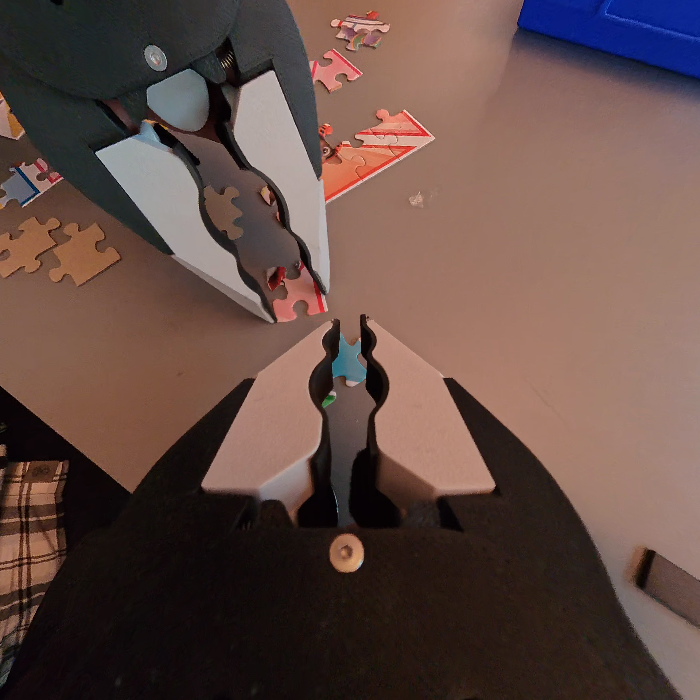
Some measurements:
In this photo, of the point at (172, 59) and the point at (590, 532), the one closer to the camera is the point at (172, 59).
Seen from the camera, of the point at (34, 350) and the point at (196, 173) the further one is the point at (34, 350).
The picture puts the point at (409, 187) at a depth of 20.8 centimeters.
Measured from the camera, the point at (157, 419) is 16.9 centimeters away.
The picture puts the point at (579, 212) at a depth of 19.6 centimeters.
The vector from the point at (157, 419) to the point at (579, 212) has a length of 29.6 centimeters.
